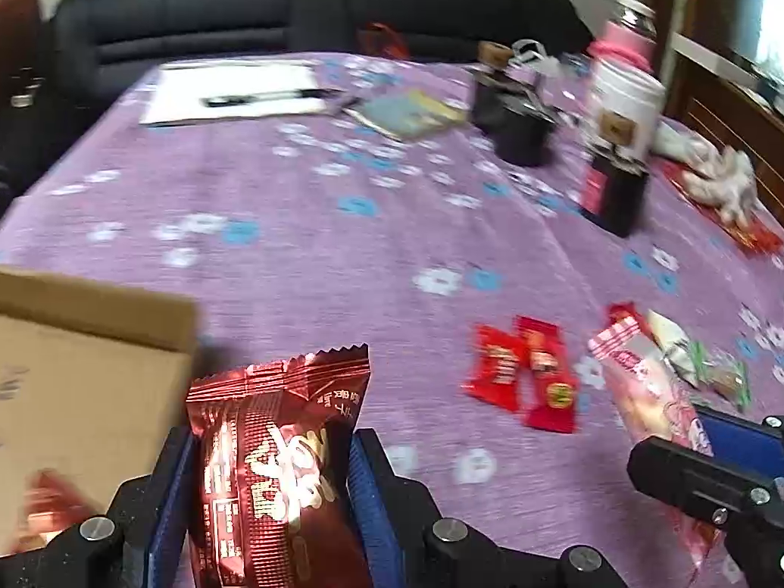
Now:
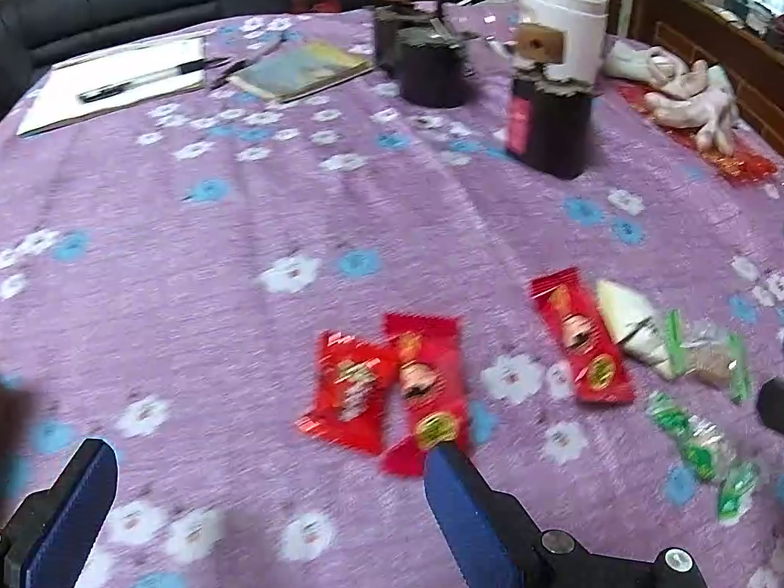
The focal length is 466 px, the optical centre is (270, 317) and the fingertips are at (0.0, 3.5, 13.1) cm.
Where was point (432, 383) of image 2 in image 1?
[554, 365]
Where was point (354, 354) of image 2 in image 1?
[498, 341]
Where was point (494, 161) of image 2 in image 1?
[572, 217]
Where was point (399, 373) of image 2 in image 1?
[529, 357]
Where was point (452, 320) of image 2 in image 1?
[556, 327]
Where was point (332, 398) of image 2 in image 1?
[489, 368]
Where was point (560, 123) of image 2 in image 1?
[621, 192]
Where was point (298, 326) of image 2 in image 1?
[450, 320]
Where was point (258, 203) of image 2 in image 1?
[400, 223]
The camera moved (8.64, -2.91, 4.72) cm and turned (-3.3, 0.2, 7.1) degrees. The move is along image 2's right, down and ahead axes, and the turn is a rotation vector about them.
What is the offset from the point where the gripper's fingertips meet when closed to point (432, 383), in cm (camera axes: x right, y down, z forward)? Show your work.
Match in image 1: (554, 365)
Lens distortion: too large to triangulate
Depth by eye ~ 15.8 cm
Right of the camera ~ 5.8 cm
Down from the camera ~ 2.3 cm
From the fingertips = (right, down, depth) - fingertips = (5.8, 2.3, 15.8) - (0.0, 3.5, 13.1) = (5.8, -1.2, 2.7) cm
Between the fingers? no
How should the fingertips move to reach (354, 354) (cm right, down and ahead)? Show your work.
Match in image 1: (498, 341)
Lens distortion: too large to triangulate
Depth by eye ~ 17.6 cm
Right of the camera = (x - centre x) * depth / focal length = (354 - 270) * 17.6 / 466 = 3.2 cm
Down from the camera = (y - centre y) * depth / focal length = (354 - 317) * 17.6 / 466 = 1.4 cm
From the fingertips = (right, down, depth) - fingertips = (3.2, 1.4, 17.6) - (0.0, 3.5, 13.1) = (3.2, -2.1, 4.5) cm
Between the fingers? no
